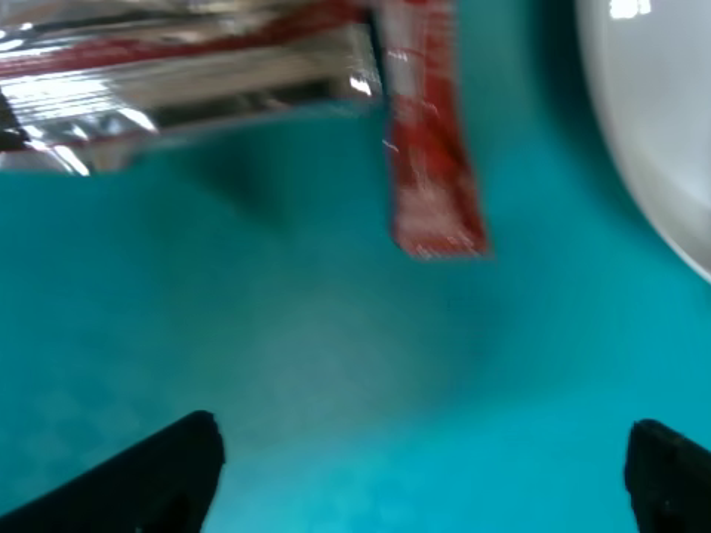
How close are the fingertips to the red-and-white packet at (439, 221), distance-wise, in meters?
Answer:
0.047 meters
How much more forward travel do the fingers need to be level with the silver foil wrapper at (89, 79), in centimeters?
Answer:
1.9 centimeters
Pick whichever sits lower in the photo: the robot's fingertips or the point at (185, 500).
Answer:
the point at (185, 500)
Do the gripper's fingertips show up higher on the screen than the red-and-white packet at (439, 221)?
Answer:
no
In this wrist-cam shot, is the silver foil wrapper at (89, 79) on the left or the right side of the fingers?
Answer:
left
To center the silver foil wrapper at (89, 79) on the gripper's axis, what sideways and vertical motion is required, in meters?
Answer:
left 0.058 meters, then up 0.065 meters
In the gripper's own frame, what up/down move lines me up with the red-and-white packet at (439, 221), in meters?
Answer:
up 0.033 meters
